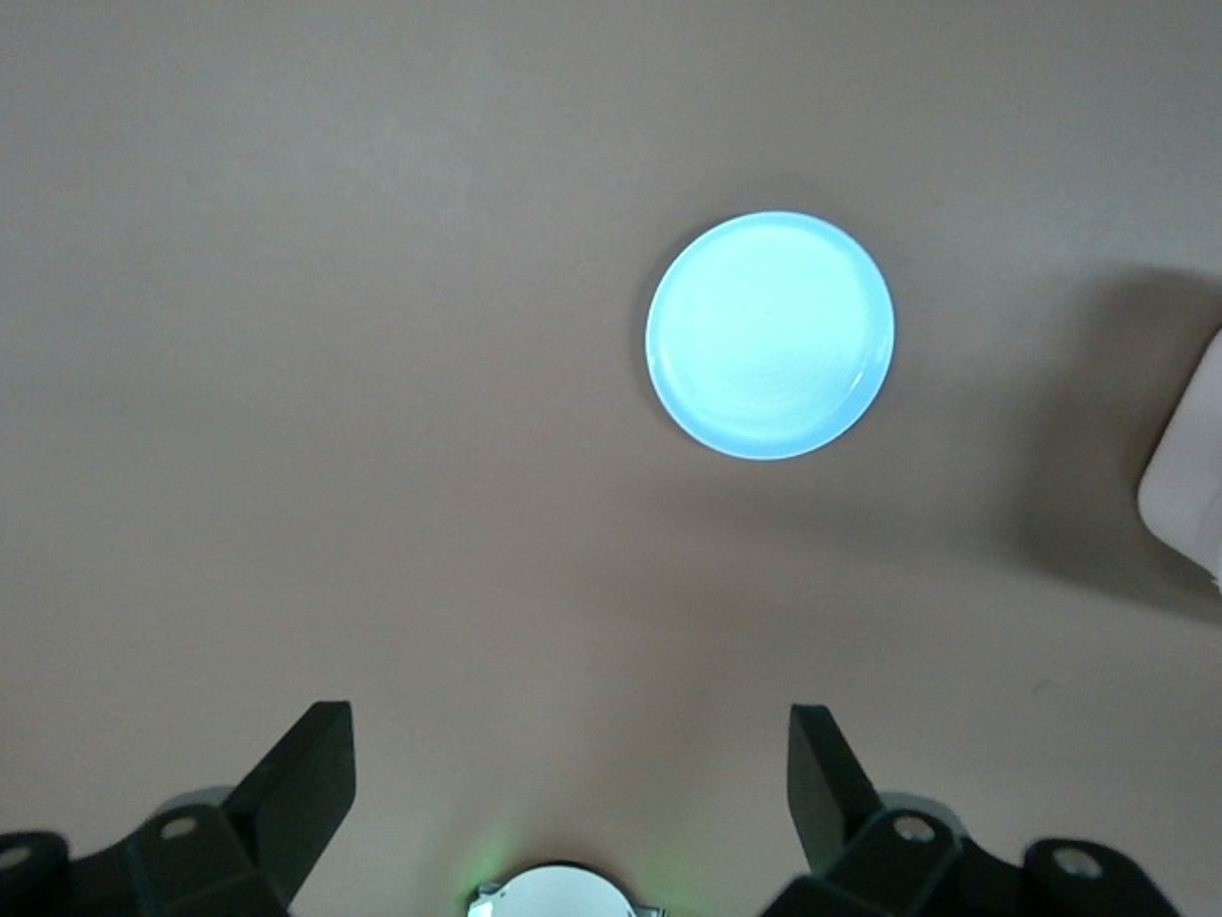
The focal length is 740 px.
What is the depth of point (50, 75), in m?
0.56
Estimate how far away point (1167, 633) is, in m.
0.62
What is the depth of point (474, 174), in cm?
55.9
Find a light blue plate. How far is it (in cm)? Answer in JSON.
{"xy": [770, 333], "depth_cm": 57.0}
